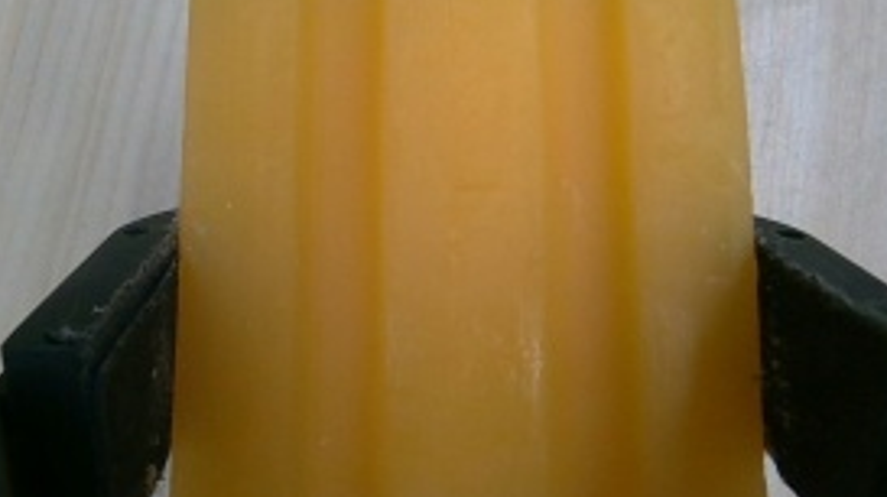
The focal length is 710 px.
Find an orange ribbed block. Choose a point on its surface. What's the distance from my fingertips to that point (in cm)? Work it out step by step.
Where the fingertips would meet: at (450, 255), depth ≈ 11.4 cm
Orange ribbed block: at (469, 427), depth ≈ 7.4 cm
Ahead = object depth - fingertip depth = 7.4 - 11.4 = -4.0 cm
Right of the fingertips ≈ -0.1 cm
Down from the fingertips ≈ 1.6 cm
Total distance = √(ahead² + right² + down²) = √((-4.0)² + (-0.1)² + 1.6²) = 4.3 cm
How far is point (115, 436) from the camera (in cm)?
6.9
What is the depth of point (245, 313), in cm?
7.7
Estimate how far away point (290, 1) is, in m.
0.082
